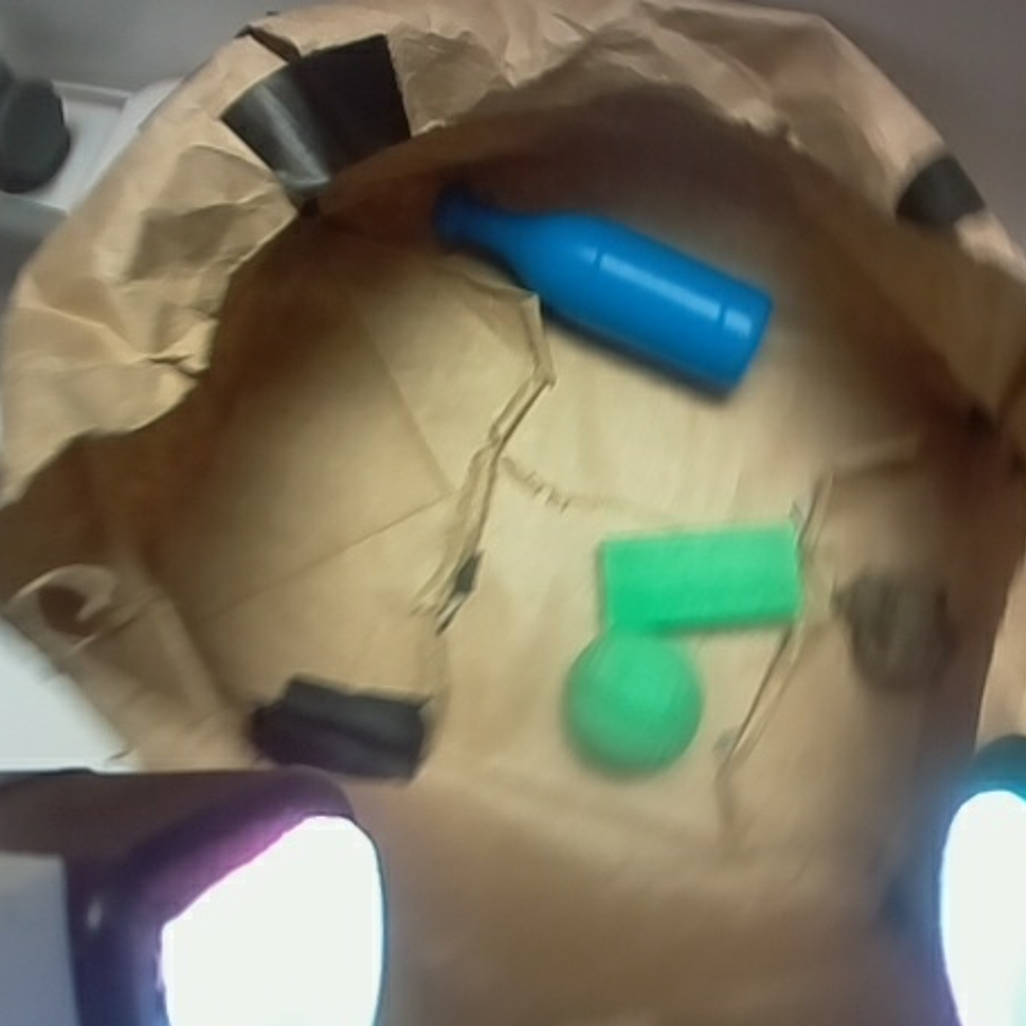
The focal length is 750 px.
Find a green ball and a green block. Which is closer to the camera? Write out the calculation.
Green ball: at (632, 686), depth ≈ 20.4 cm
Green block: at (697, 580), depth ≈ 23.2 cm
Comparison: 20.4 < 23.2
Closer to the camera: green ball
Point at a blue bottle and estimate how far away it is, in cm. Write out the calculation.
Pixel: (632, 292)
Edge pixels: (440, 197), (754, 350)
Span in pixels = √((754 - 440)² + (350 - 197)²) = 349 px
Physical span ≈ 11.2 cm
Depth = focal length · physical span / span in pixels = 750 · 11.2 / 349 = 24.1 cm
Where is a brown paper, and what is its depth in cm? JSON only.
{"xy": [282, 418], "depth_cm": 24.0}
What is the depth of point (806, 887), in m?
0.22
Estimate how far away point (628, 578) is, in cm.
23.2
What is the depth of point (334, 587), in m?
0.23
